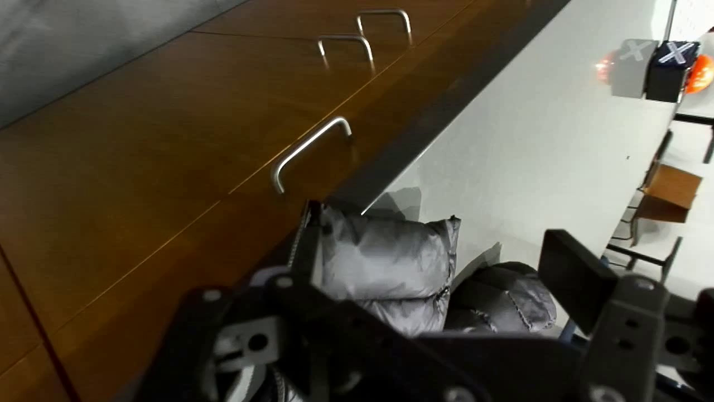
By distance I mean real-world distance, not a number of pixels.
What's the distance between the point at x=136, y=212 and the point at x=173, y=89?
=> 0.364 m
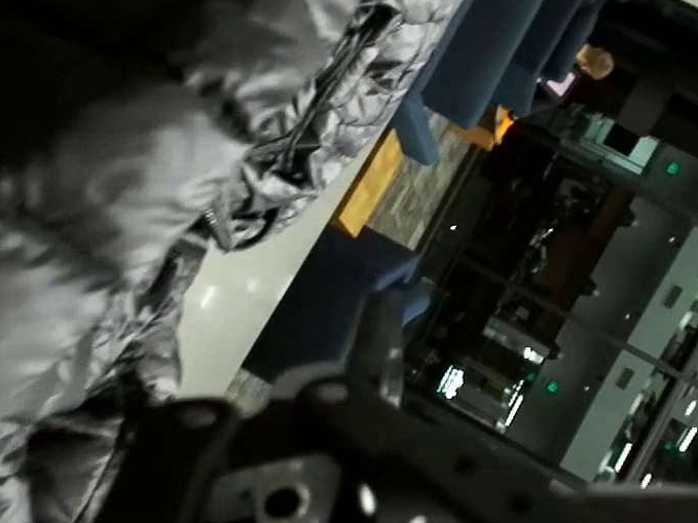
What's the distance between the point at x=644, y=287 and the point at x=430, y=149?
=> 4.584 m
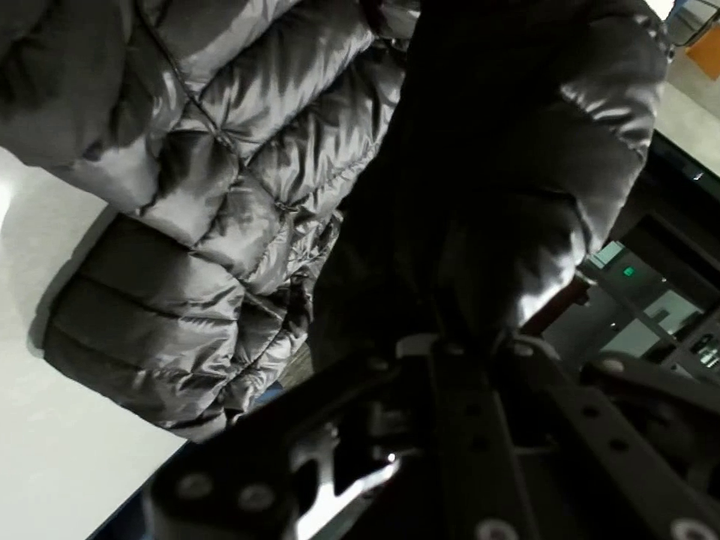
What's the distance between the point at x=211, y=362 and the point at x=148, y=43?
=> 0.236 m
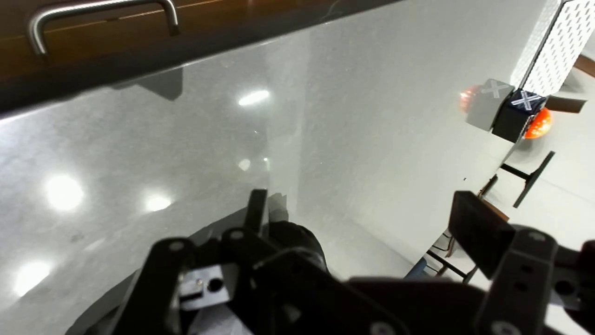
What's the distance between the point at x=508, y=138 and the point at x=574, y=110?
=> 2.558 m
